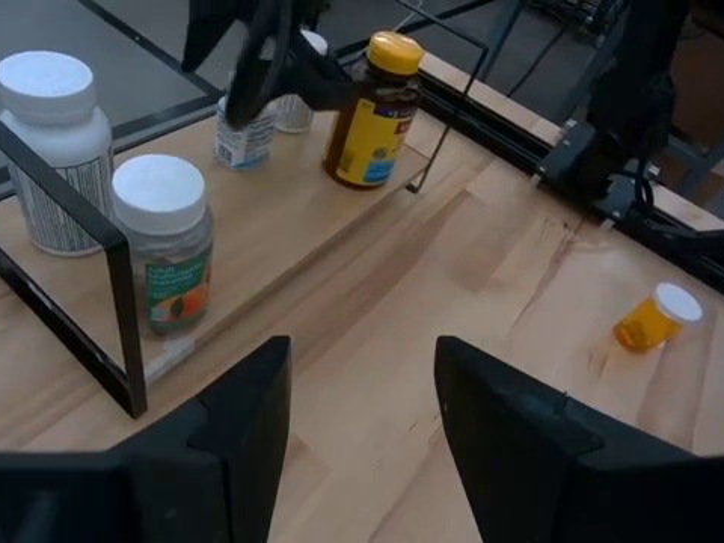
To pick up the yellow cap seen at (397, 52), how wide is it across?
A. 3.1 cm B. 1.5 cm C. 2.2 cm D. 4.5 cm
D
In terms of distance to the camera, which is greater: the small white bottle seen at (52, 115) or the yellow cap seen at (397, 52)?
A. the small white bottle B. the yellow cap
B
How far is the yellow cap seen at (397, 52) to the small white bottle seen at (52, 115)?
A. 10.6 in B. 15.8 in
A
